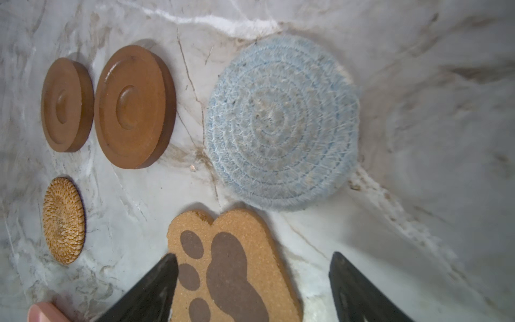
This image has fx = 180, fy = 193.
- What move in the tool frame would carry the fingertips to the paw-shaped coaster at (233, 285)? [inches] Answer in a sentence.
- In the end effector's own frame, reaching the paw-shaped coaster at (233, 285) takes a move of 0.6 in to the left, 1.8 in down and 0.6 in forward.
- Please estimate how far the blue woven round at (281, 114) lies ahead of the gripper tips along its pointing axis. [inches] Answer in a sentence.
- Along where the gripper points, the separation between its tips and the blue woven round at (281, 114) is 2.1 in.
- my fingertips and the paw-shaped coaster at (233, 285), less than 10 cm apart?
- Yes.
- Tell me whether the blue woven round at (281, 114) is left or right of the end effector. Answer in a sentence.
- With respect to the fingers, the blue woven round at (281, 114) is located on the right.
